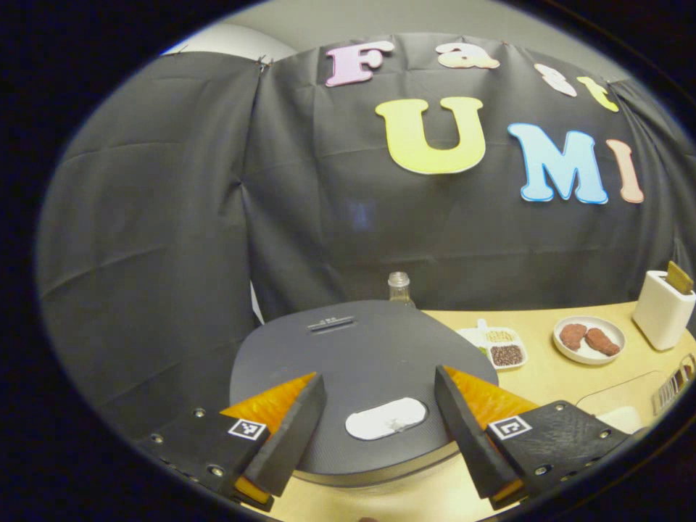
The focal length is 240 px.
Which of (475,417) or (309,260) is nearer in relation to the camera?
(475,417)

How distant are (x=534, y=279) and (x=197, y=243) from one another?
1084 millimetres

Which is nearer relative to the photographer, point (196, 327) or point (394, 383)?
point (394, 383)

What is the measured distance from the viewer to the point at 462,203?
60.7 centimetres

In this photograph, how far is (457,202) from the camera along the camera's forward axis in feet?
2.006

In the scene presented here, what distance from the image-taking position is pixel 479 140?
530mm

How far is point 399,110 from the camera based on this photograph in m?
0.595

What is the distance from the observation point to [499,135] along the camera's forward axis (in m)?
0.505

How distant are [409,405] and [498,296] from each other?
2.237 feet

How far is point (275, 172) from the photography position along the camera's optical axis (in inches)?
28.69

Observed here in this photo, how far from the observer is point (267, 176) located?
73.6 cm

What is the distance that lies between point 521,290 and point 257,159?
1.072 m

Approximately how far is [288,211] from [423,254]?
46.7cm

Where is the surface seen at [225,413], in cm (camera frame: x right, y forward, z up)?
(-6.7, 8.1, -8.7)

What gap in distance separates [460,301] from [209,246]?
32.62 inches

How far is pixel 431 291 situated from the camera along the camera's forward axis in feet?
2.290

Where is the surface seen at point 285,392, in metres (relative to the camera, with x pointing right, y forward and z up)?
(-0.041, 0.117, -0.090)

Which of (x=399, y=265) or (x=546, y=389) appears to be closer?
(x=546, y=389)

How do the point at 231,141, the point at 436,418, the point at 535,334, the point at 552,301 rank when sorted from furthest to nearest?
the point at 231,141 > the point at 552,301 > the point at 535,334 > the point at 436,418

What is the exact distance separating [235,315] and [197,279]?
0.181 meters

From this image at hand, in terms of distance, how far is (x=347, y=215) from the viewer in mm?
717

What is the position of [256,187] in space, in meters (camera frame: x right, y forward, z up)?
(-0.336, 0.751, 0.297)

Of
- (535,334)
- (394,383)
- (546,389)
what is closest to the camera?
(394,383)
